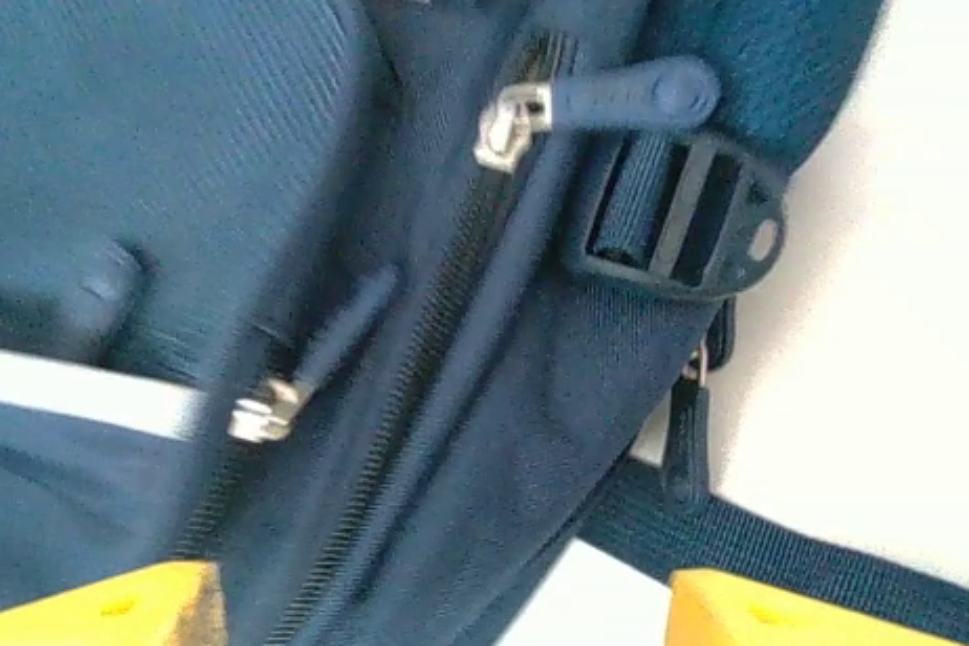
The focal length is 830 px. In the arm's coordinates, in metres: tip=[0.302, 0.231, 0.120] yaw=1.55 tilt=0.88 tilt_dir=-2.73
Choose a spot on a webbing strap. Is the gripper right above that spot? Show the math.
Webbing strap: at (722, 537)
Going straight down, the gripper lands at: (663, 595)
Offset right in the picture ≈ 0.016 m
Offset up in the picture ≈ 0.012 m
Picture right, in the arm's axes = (cos(yaw), sin(yaw)) = (cos(1.55), sin(1.55)) = (0.021, 1.000)
Picture up, in the arm's axes = (-sin(yaw), cos(yaw)) = (-1.000, 0.021)
Move = offset right × picture right + offset up × picture up = 0.016 × (0.021, 1.000) + 0.012 × (-1.000, 0.021) = (-0.012, 0.016) m
Target = tip + move = (0.302, 0.231) + (-0.012, 0.016) = (0.290, 0.247) m
Distance to move = √((-0.012)² + 0.016²) = 0.02000 m
Lined up (within 0.02 m)? 0.02000 ≥ 0.02, so no
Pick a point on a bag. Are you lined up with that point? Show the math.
Bag: at (433, 238)
Going straight down, the gripper lands at: (663, 595)
Offset right in the picture ≈ -0.015 m
Offset up in the picture ≈ 0.059 m
Picture right, in the arm's axes = (cos(yaw), sin(yaw)) = (cos(1.55), sin(1.55)) = (0.021, 1.000)
Picture up, in the arm's axes = (-sin(yaw), cos(yaw)) = (-1.000, 0.021)
Move = offset right × picture right + offset up × picture up = -0.015 × (0.021, 1.000) + 0.059 × (-1.000, 0.021) = (-0.059, -0.014) m
Target = tip + move = (0.302, 0.231) + (-0.059, -0.014) = (0.243, 0.217) m
Distance to move = √((-0.059)² + (-0.014)²) = 0.061 m
Lined up (within 0.02 m)? 0.061 ≥ 0.02, so no
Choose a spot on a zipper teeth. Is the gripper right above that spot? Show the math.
Zipper teeth: at (493, 187)
Going straight down, the gripper lands at: (663, 595)
Offset right in the picture ≈ -0.004 m
Offset up in the picture ≈ 0.066 m
Picture right, in the arm's axes = (cos(yaw), sin(yaw)) = (cos(1.55), sin(1.55)) = (0.021, 1.000)
Picture up, in the arm's axes = (-sin(yaw), cos(yaw)) = (-1.000, 0.021)
Move = offset right × picture right + offset up × picture up = -0.004 × (0.021, 1.000) + 0.066 × (-1.000, 0.021) = (-0.066, -0.003) m
Target = tip + move = (0.302, 0.231) + (-0.066, -0.003) = (0.236, 0.228) m
Distance to move = √((-0.066)² + (-0.003)²) = 0.066 m
Lined up (within 0.02 m)? 0.066 ≥ 0.02, so no
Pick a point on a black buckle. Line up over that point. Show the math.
Black buckle: at (718, 227)
Going straight down, the gripper lands at: (663, 595)
Offset right in the picture ≈ 0.029 m
Offset up in the picture ≈ 0.059 m
Picture right, in the arm's axes = (cos(yaw), sin(yaw)) = (cos(1.55), sin(1.55)) = (0.021, 1.000)
Picture up, in the arm's axes = (-sin(yaw), cos(yaw)) = (-1.000, 0.021)
Move = offset right × picture right + offset up × picture up = 0.029 × (0.021, 1.000) + 0.059 × (-1.000, 0.021) = (-0.058, 0.030) m
Target = tip + move = (0.302, 0.231) + (-0.058, 0.030) = (0.244, 0.261) m
Distance to move = √((-0.058)² + 0.030²) = 0.065 m
Lined up already (within 0.02 m)? 0.065 ≥ 0.02, so no
